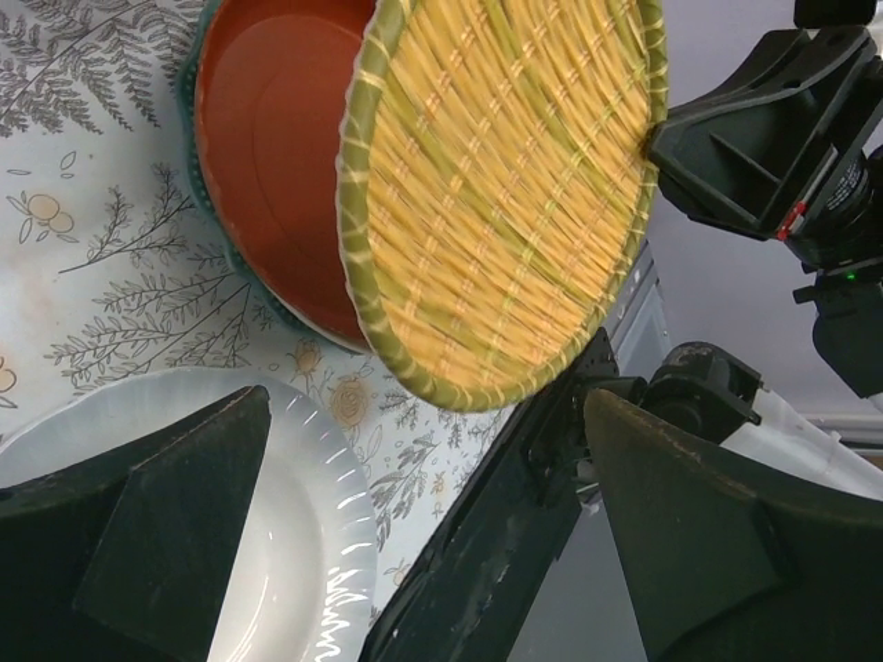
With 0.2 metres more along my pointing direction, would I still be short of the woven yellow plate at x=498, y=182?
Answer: No.
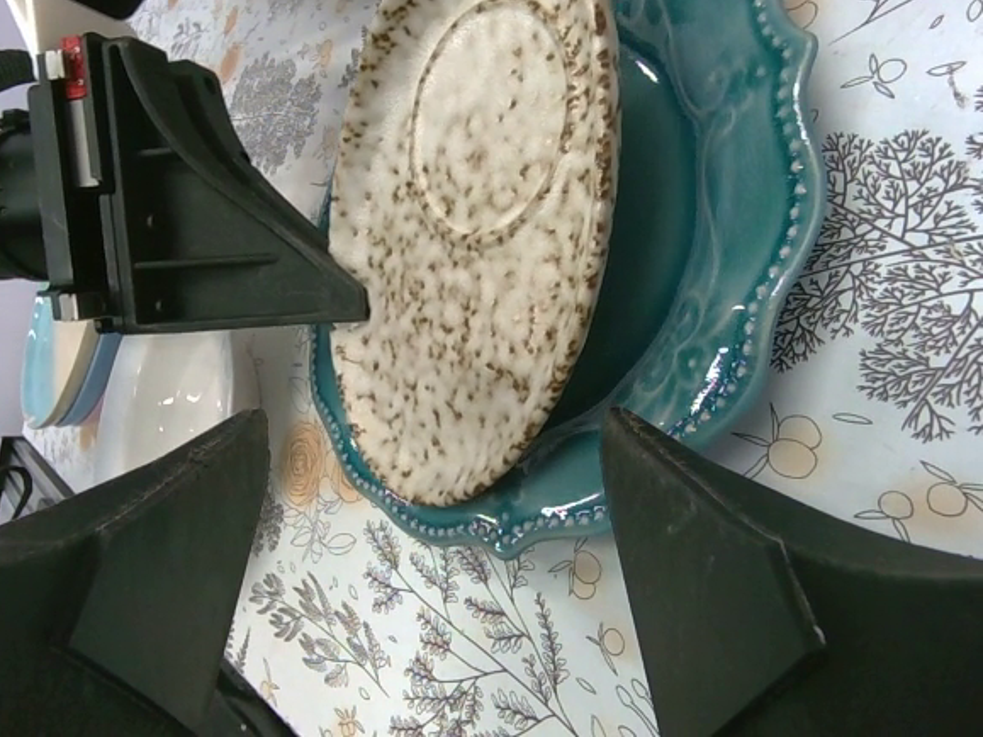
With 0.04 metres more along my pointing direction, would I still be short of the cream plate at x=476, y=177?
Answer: Yes.
